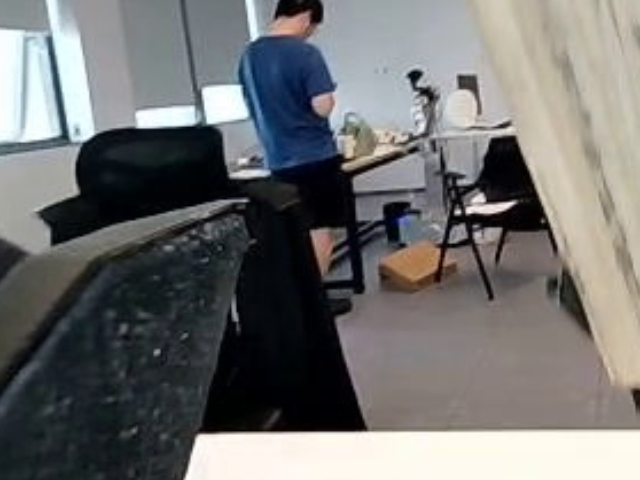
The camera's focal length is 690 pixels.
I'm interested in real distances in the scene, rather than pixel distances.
<question>How far is point (88, 467) from point (88, 361)?</question>
<answer>about 0.9 cm</answer>
<question>Tell me if point (88, 467) is beyond 20 cm from the camera.</question>
<answer>nope</answer>
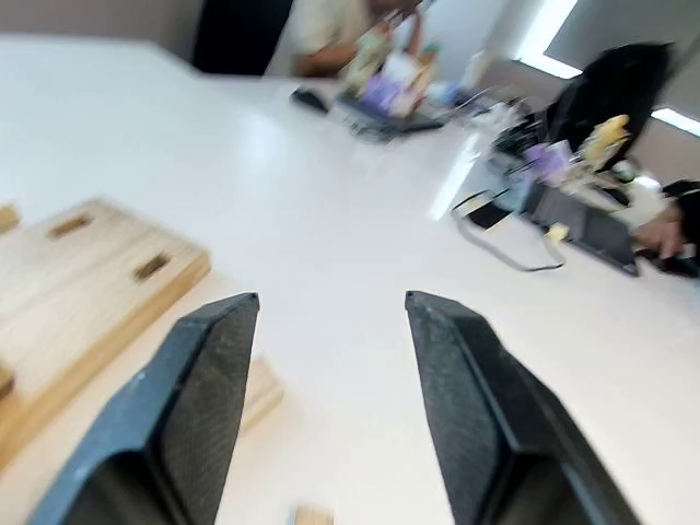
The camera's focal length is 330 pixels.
<question>How far is point (370, 123) from point (63, 224)?</question>
<answer>about 78.5 cm</answer>
<question>Tell me if point (436, 371) is beyond 14 cm from the camera.</question>
<answer>nope</answer>
